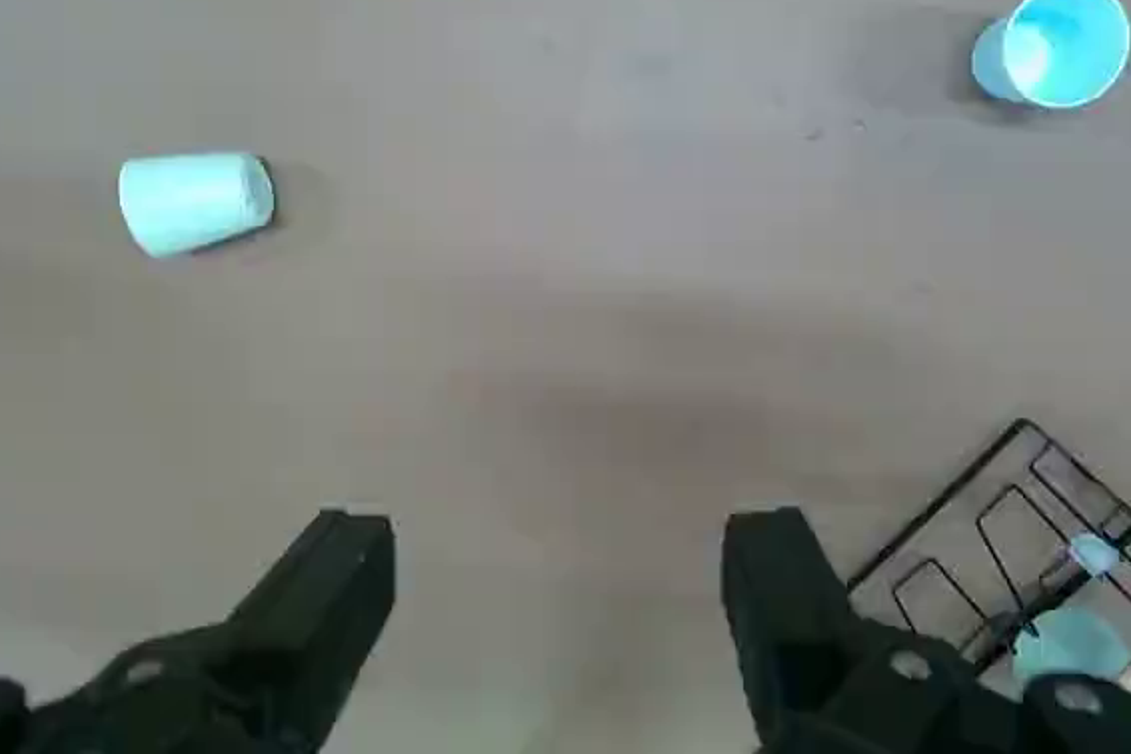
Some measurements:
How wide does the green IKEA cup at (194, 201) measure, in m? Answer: Close to 0.069 meters.
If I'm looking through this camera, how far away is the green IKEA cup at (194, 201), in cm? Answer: 55.1 centimeters from the camera.
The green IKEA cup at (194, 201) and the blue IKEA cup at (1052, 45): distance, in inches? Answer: The distance is about 24.2 inches.
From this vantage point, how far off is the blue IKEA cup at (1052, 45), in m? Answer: About 0.531 meters from the camera.
